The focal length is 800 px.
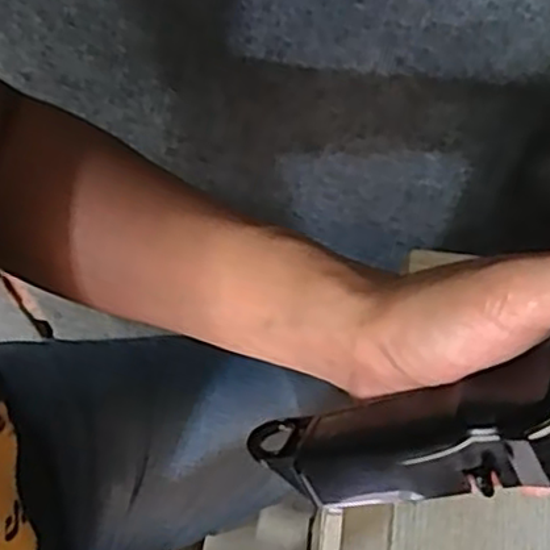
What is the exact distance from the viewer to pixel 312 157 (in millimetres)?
685

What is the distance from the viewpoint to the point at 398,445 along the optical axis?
0.272 meters

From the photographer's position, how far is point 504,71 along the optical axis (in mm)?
570

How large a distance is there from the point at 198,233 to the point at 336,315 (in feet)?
0.273

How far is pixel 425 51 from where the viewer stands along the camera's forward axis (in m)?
0.559

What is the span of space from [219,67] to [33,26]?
13.2cm

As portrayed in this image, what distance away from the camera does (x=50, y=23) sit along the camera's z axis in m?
0.577

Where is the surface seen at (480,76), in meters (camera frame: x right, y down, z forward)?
(0.145, -0.137, 0.577)

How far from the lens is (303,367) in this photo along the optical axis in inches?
13.05

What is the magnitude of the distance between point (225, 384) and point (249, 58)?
257 mm

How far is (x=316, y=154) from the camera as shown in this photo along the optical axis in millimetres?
683

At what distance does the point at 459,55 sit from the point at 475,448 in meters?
0.374

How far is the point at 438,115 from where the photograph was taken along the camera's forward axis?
24.48 inches

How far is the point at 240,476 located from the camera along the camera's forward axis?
66.2 centimetres

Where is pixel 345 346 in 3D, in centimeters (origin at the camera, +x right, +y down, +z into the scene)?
(2.6, 2.7, 29.5)

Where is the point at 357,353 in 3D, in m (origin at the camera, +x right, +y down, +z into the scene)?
(0.030, 0.029, 0.291)
